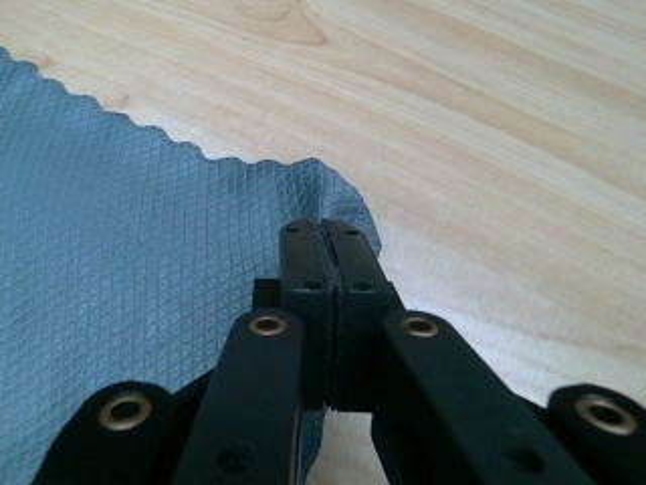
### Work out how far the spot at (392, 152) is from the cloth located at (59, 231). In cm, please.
My estimate is 10.4 cm.

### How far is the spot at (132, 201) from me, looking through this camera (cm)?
11.0 cm or so.

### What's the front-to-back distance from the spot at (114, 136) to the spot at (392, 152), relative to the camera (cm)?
2.7 cm, approximately.

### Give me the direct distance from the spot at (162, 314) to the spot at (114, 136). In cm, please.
I'd say 6.0 cm.

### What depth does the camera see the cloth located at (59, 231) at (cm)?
10.2 cm or so.

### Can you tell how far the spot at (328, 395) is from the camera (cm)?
The camera is 8.2 cm from the spot at (328, 395).

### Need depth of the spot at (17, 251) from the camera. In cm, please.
Its depth is about 9.7 cm.

